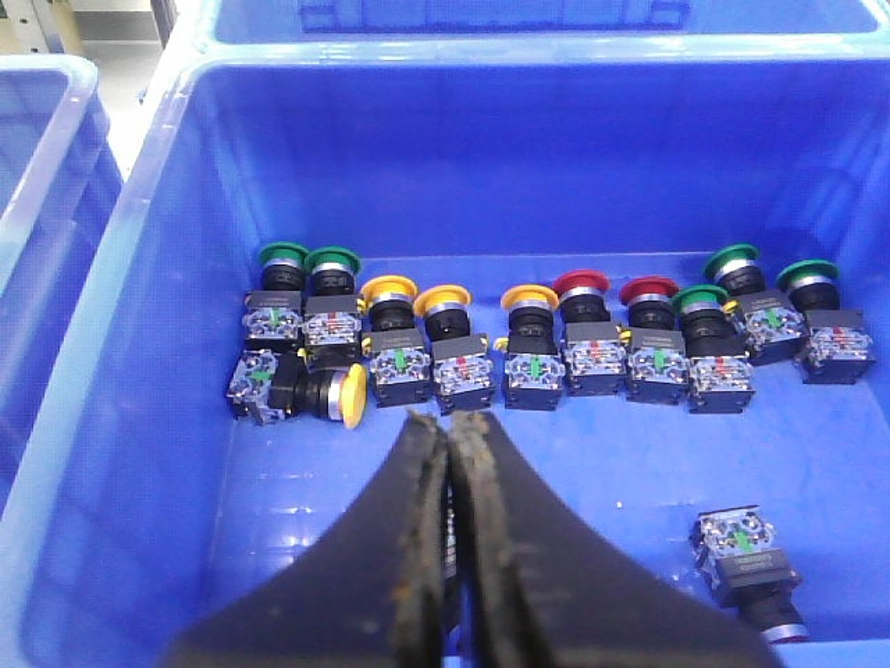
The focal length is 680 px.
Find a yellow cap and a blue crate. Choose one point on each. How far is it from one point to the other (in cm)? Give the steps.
Yellow cap: pixel (437, 295), depth ≈ 43.5 cm
Blue crate: pixel (60, 180), depth ≈ 32.8 cm
Offset across the image ≈ 18.5 cm
Depth offset = 43.5 − 32.8 = 10.7 cm
Straight-line distance = √(offset across the image² + depth offset²) = √(18.5² + 10.7²) = 21.4 cm
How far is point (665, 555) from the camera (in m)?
0.371
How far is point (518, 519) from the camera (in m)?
0.078
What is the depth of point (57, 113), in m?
0.345
